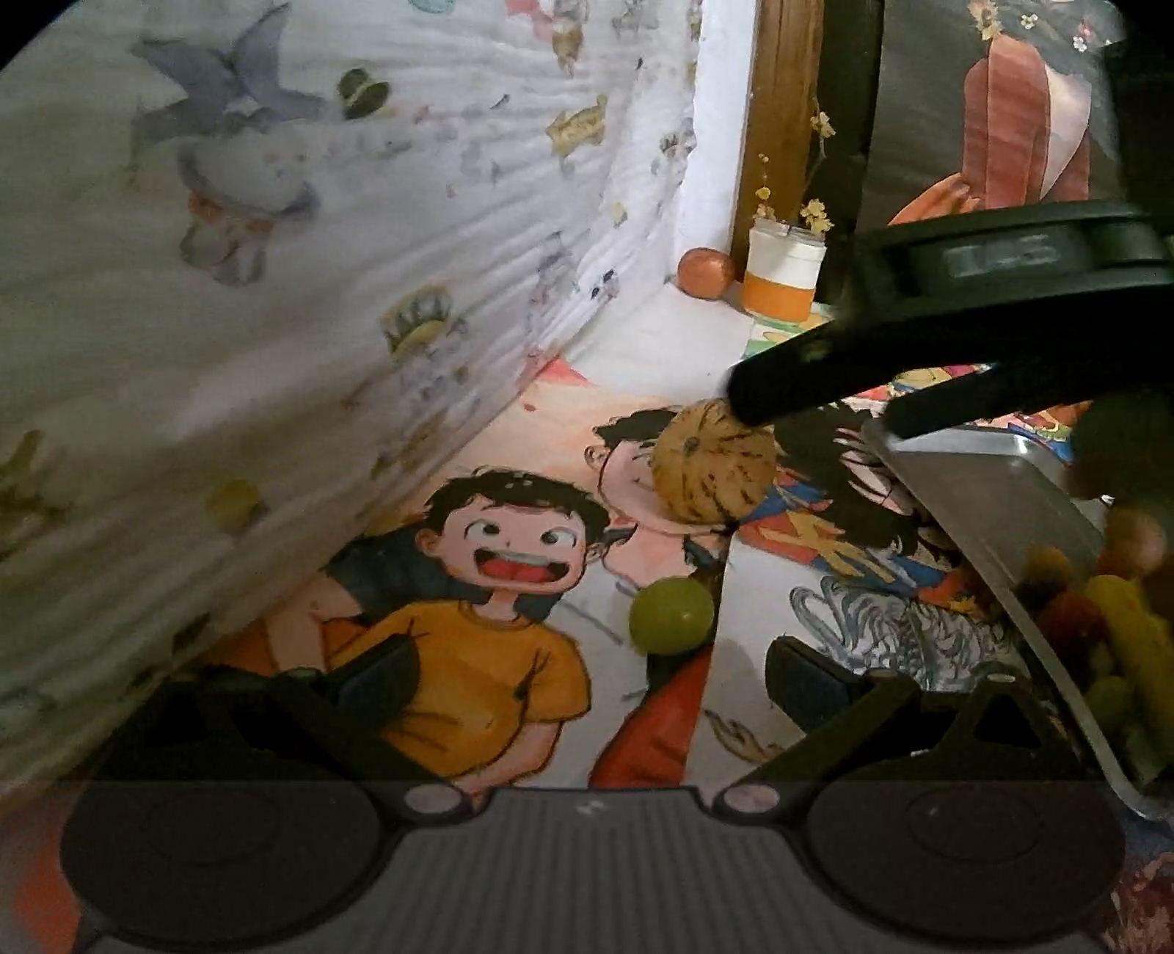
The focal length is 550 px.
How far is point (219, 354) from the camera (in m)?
0.093
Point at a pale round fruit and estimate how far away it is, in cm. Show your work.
Pixel: (670, 617)
Opposite edges: (629, 616), (714, 616)
Apparent size = 714 − 629 = 85 px
Real size ≈ 2.8 cm
Depth = focal length × real size ÷ apparent size = 550 × 2.8 ÷ 85 = 18.1 cm
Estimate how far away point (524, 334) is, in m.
0.239
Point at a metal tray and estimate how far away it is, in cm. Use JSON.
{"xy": [988, 485], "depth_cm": 29.1}
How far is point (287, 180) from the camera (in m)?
0.091
